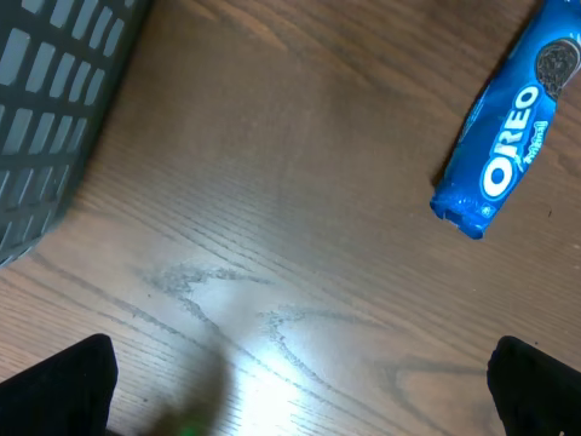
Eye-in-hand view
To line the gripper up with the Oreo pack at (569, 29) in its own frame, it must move 7.1 cm up.
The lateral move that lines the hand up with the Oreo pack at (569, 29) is 19.8 cm to the right.
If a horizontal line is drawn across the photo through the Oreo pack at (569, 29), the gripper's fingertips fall below it.
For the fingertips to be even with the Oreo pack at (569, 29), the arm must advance 24.6 cm.
